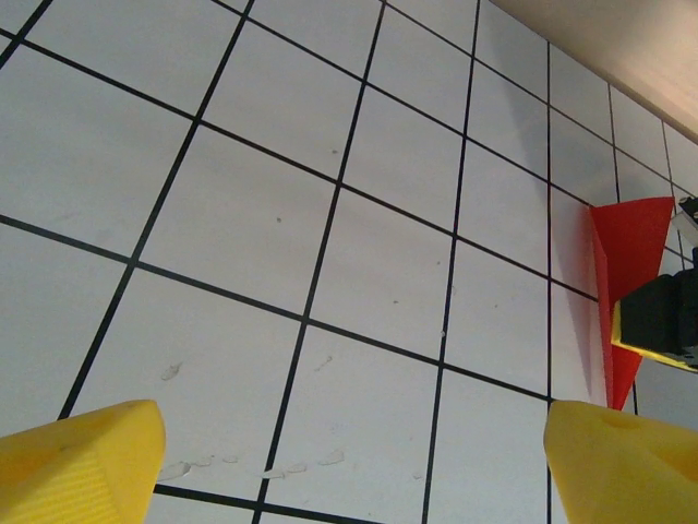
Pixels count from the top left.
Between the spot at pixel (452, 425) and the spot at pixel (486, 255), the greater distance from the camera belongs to the spot at pixel (486, 255).
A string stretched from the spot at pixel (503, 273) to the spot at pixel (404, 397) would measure 13.6 centimetres.
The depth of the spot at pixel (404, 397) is 27.0 centimetres.
